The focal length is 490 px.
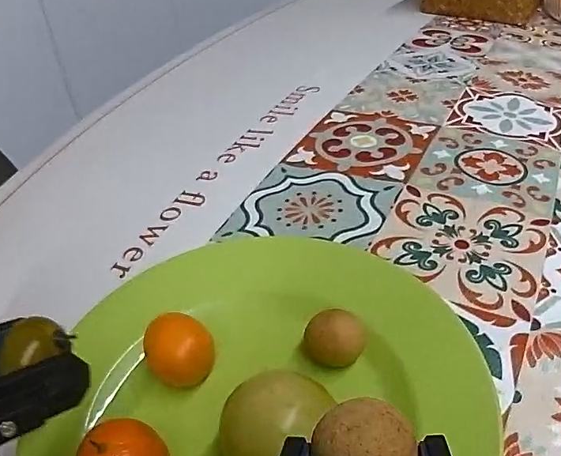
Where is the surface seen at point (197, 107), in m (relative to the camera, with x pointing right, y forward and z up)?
(-0.085, 0.480, 0.123)

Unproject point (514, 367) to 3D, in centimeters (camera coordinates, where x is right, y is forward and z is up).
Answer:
(10.8, 20.0, -6.3)

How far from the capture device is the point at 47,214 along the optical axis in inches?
15.21

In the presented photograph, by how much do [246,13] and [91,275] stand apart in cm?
136.1

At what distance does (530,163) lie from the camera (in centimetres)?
32.3

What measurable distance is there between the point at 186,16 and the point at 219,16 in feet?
0.45

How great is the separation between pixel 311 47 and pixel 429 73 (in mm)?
165

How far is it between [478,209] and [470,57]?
286 mm

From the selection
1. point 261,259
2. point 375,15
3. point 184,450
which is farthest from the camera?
point 375,15

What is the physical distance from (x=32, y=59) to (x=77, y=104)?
0.555 ft

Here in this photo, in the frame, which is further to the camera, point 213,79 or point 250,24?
point 250,24

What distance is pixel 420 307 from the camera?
0.697 ft

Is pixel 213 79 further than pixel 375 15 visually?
No

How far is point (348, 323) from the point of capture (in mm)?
205

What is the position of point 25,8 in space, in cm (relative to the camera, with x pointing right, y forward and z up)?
(-54.8, 85.6, 48.1)

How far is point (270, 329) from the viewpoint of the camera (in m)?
0.24

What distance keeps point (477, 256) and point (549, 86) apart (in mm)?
280

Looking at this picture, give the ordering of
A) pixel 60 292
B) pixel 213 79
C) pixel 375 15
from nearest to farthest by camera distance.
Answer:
1. pixel 60 292
2. pixel 213 79
3. pixel 375 15

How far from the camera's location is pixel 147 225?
338 mm

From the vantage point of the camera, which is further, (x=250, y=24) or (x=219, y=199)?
(x=250, y=24)

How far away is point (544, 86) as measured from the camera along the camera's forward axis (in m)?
0.43

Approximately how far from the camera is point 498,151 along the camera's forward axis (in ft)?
1.11

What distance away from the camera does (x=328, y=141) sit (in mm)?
382
